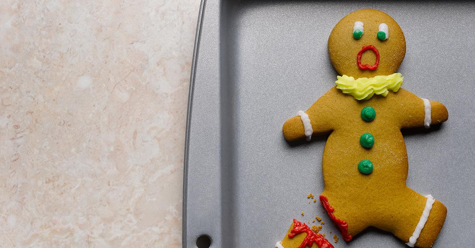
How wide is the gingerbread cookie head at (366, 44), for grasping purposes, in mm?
46 millimetres
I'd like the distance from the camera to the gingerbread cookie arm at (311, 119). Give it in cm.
38.9 centimetres
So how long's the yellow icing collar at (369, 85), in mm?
38 millimetres
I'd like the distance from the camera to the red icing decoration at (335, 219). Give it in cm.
38.3 centimetres
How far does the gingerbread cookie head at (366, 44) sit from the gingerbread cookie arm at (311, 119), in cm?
5.5 centimetres
